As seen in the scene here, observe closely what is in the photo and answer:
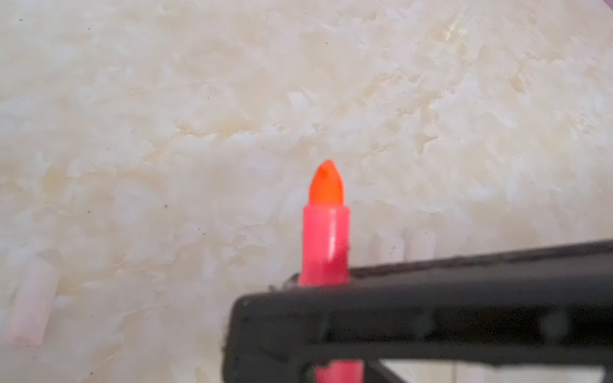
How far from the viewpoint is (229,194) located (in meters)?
0.280

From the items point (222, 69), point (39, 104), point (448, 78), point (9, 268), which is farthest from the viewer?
point (448, 78)

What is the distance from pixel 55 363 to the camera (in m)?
0.203

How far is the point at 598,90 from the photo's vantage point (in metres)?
0.467

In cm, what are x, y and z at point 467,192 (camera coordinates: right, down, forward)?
(12.0, 0.2, 33.8)

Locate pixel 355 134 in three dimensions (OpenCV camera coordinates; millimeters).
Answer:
(36, -37, 338)

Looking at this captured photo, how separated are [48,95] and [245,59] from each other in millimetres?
133

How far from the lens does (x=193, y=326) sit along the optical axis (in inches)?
9.04

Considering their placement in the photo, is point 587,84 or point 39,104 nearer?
point 39,104

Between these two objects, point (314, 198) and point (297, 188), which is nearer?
point (314, 198)

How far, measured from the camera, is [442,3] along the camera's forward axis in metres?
0.468

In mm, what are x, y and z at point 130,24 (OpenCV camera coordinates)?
(-123, -106, 333)

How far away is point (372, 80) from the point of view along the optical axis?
375 millimetres

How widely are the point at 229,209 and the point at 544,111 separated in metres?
0.313

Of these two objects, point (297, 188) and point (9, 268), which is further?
point (297, 188)

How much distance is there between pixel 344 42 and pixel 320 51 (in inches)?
1.12

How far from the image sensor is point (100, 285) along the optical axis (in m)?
0.229

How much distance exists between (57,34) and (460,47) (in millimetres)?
331

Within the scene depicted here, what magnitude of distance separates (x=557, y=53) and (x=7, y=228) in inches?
19.92

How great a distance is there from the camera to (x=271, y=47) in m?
0.362

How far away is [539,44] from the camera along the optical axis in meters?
0.482

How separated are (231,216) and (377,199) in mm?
102

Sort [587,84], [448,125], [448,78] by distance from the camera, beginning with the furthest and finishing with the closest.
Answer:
1. [587,84]
2. [448,78]
3. [448,125]
